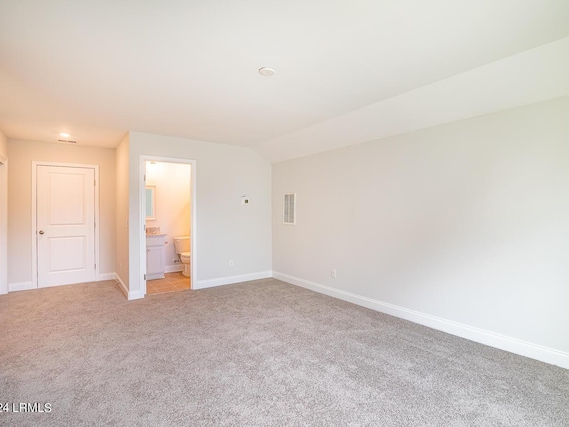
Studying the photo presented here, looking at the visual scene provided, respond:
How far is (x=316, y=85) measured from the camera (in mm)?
2771

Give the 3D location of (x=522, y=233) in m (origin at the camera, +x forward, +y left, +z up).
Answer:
(2.66, -2.16, -0.18)

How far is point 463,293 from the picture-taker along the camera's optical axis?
305cm

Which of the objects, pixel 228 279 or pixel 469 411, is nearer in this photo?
pixel 469 411

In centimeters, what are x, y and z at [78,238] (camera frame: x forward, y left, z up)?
(547, 369, -45)

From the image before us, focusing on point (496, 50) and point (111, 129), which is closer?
point (496, 50)

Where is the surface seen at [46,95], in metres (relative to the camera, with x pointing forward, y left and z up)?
(3.08, 2.39, 1.19)

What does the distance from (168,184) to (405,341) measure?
18.1 feet

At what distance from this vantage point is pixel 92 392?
2194mm

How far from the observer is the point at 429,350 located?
2.78 meters

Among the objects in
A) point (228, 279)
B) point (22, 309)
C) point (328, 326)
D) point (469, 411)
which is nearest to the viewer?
point (469, 411)

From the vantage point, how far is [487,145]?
2.87 metres

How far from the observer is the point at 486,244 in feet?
9.47

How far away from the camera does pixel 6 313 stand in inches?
153

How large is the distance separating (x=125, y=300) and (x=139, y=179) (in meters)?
1.78

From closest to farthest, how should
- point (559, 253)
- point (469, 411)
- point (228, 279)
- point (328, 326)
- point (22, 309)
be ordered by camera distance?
point (469, 411), point (559, 253), point (328, 326), point (22, 309), point (228, 279)

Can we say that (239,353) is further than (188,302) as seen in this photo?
No

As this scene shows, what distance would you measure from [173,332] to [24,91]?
2823mm

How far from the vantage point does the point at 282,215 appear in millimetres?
5581

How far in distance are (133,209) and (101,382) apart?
268cm

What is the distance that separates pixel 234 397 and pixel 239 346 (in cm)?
81

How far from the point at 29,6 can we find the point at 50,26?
191 mm

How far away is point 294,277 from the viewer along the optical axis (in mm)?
5313
